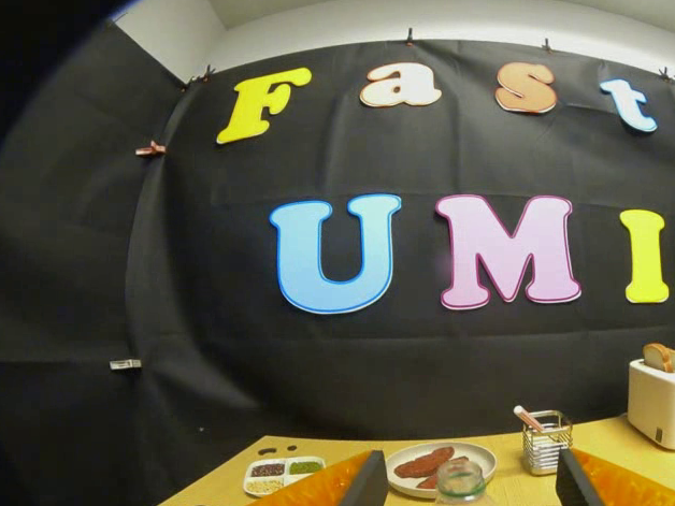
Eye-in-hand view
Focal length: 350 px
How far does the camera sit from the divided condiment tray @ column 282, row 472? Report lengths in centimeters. 50.9 cm
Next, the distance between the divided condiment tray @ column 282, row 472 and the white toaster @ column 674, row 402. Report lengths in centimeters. 69.0 cm
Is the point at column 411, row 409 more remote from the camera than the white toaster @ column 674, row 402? yep
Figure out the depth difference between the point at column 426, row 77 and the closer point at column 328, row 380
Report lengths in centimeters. 14.6 cm
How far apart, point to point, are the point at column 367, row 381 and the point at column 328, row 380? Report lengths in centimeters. 8.8 cm
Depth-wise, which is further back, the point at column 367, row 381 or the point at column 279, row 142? the point at column 279, row 142
